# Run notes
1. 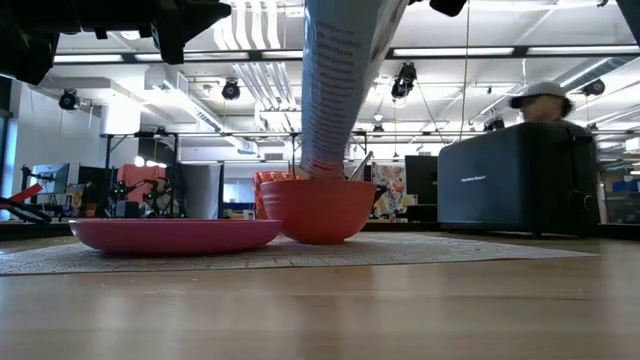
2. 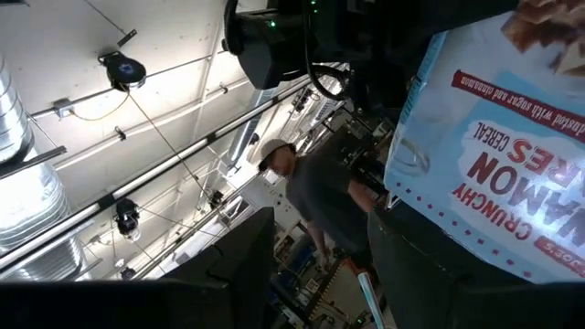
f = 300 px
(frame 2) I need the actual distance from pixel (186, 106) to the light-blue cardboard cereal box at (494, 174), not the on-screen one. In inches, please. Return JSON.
{"estimate_in": 147.5}
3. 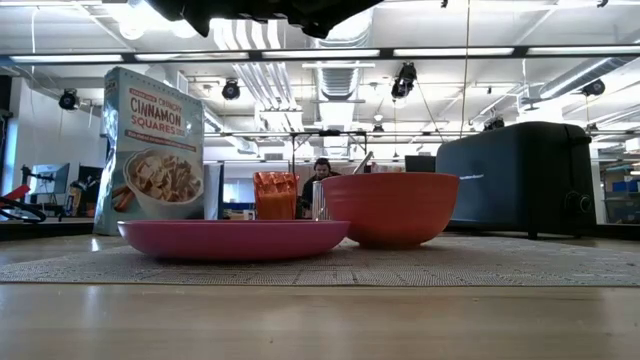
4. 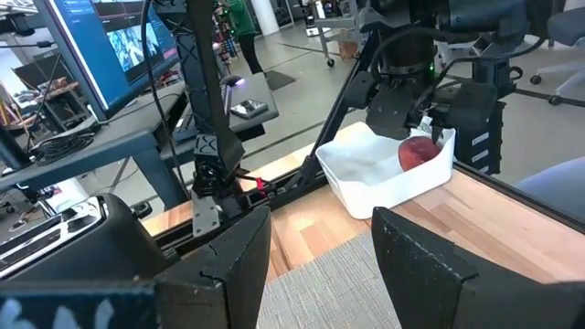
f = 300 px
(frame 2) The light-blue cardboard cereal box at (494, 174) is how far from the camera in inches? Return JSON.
{"estimate_in": 8.1}
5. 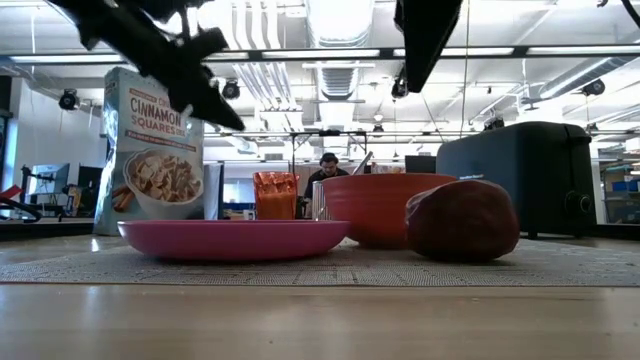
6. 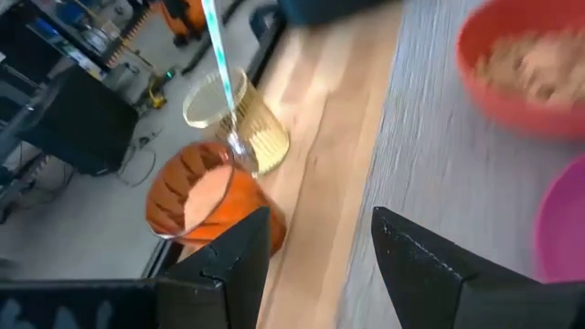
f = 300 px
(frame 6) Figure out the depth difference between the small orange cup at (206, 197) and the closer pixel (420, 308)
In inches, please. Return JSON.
{"estimate_in": 7.6}
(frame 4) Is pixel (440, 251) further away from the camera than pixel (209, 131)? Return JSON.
{"estimate": false}
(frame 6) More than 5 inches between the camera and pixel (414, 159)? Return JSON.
{"estimate": true}
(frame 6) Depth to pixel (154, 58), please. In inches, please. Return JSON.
{"estimate_in": 113.5}
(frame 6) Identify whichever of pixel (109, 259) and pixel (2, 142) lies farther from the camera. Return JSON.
{"estimate": "pixel (2, 142)"}
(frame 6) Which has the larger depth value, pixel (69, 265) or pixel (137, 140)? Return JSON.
{"estimate": "pixel (137, 140)"}
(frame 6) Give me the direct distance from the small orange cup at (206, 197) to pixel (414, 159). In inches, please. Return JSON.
{"estimate_in": 7.8}
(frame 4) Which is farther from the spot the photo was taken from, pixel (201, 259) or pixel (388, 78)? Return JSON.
{"estimate": "pixel (388, 78)"}
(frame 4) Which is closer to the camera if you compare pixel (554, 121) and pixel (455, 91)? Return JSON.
{"estimate": "pixel (455, 91)"}
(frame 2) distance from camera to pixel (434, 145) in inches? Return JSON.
{"estimate_in": 8.9}
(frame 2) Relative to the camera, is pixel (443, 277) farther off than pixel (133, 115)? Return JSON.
{"estimate": false}
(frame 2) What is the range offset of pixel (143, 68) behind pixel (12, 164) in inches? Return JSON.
{"estimate_in": 26.5}
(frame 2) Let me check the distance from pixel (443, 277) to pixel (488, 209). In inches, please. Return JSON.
{"estimate_in": 7.2}
